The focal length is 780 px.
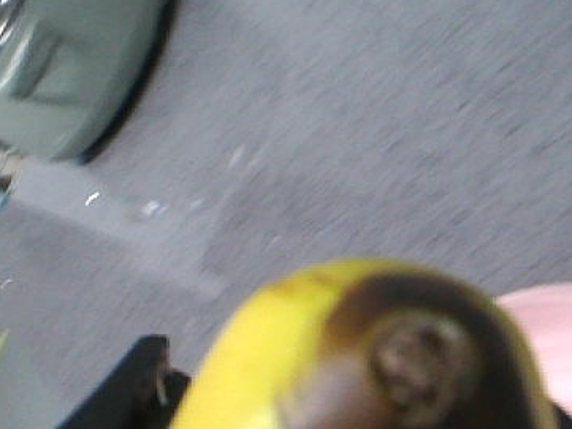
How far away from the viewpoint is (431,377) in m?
0.06

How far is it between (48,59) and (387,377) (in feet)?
2.37

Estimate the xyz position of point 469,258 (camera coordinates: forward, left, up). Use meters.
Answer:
(0.337, -0.079, -0.019)

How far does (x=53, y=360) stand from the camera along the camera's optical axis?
693 millimetres

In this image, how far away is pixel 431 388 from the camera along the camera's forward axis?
63 millimetres

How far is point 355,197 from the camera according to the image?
0.42 meters

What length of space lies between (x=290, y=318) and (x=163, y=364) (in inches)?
1.29

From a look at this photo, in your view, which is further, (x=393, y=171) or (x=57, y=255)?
(x=57, y=255)

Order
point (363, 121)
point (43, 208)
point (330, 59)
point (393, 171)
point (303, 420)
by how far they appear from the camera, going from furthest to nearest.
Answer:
1. point (43, 208)
2. point (330, 59)
3. point (363, 121)
4. point (393, 171)
5. point (303, 420)

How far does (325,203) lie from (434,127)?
0.08 m

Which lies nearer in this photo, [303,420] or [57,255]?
[303,420]

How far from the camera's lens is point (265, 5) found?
0.61 m

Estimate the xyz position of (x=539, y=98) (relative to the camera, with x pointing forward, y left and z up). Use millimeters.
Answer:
(338, -111, 51)

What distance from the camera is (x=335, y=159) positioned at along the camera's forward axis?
0.45 m

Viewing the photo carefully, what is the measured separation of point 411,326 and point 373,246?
33.0cm

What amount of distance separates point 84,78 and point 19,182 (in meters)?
0.36

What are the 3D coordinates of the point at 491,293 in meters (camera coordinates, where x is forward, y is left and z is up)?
(0.320, -0.084, -0.032)

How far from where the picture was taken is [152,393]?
91 mm

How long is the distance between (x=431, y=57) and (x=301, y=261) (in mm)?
132

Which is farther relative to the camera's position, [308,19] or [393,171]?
[308,19]

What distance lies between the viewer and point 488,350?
2.60 inches

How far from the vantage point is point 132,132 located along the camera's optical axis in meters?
0.76

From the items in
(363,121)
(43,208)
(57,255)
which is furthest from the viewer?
(43,208)
